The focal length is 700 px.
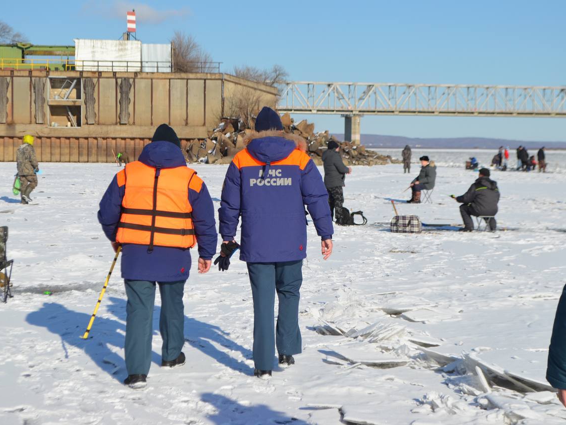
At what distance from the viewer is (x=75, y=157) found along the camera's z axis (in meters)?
42.2

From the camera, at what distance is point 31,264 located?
9.14 m

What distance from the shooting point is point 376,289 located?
7.91 m

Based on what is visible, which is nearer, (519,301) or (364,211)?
(519,301)

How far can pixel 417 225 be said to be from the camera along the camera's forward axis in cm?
1294

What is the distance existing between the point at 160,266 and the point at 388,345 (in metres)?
1.96

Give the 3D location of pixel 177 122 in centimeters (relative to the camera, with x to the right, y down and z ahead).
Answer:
(-632, -539, 4228)

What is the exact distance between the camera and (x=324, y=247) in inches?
199

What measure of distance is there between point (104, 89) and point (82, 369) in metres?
39.5

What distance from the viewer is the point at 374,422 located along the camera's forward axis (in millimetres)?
3853

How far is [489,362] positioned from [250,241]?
6.14ft

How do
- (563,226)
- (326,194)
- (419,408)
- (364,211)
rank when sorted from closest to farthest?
(419,408)
(326,194)
(563,226)
(364,211)

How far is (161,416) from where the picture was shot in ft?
13.3

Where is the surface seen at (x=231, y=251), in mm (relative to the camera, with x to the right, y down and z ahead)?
(-357, 270, 4920)

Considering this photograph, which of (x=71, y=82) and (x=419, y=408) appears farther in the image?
(x=71, y=82)

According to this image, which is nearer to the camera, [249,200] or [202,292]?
[249,200]

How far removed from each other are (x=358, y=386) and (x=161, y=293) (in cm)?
149

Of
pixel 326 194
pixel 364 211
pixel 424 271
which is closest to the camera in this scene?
pixel 326 194

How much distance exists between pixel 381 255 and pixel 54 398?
269 inches

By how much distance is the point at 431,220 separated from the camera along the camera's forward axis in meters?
15.2

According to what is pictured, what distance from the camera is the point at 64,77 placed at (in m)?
42.6

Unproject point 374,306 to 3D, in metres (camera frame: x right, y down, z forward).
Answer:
(0.89, 0.91, 6.85)

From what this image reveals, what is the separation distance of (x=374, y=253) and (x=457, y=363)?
5829 mm
